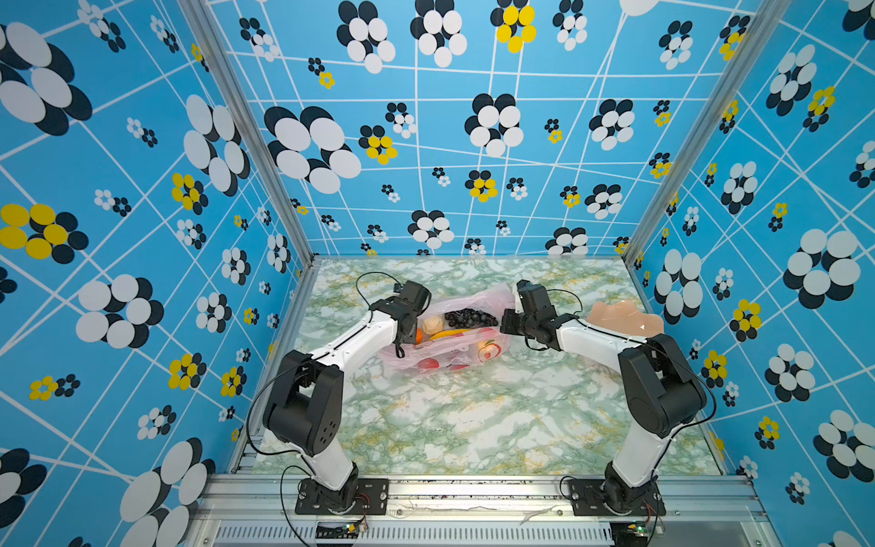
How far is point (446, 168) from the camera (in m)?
1.007
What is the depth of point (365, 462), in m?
0.799
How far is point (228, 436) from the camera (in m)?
0.849
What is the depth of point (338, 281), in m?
1.160
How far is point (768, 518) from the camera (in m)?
0.728
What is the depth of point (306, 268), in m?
1.250
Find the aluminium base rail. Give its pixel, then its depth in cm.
(540, 511), 73.3 cm
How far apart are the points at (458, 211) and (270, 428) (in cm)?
83.9
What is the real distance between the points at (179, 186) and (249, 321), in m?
0.382
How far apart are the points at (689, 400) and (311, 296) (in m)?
1.034
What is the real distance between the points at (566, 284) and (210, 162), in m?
1.057
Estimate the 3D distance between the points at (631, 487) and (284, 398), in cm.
63.3
